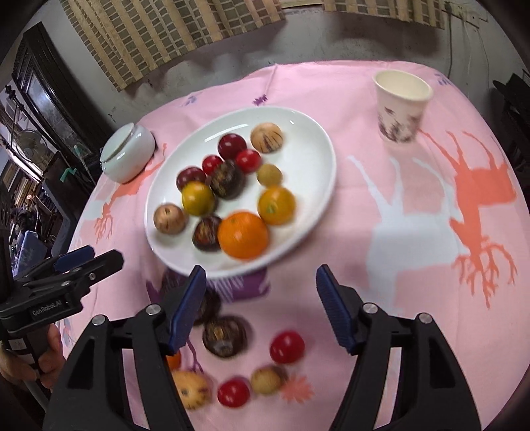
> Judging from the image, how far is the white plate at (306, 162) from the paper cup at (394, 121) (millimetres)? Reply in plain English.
The paper cup at (394, 121) lies at a distance from the white plate at (306, 162) of about 121 millimetres.
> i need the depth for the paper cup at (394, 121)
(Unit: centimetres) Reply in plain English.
Measured from the camera, the paper cup at (394, 121) is 17.9 centimetres away.
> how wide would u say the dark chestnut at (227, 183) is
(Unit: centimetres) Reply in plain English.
Edge to edge, the dark chestnut at (227, 183) spans 4.1 centimetres.
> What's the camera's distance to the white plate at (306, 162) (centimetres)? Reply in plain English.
The white plate at (306, 162) sits 23.5 centimetres from the camera.
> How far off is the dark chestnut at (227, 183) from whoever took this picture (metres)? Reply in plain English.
From the lens, the dark chestnut at (227, 183) is about 0.229 metres away.
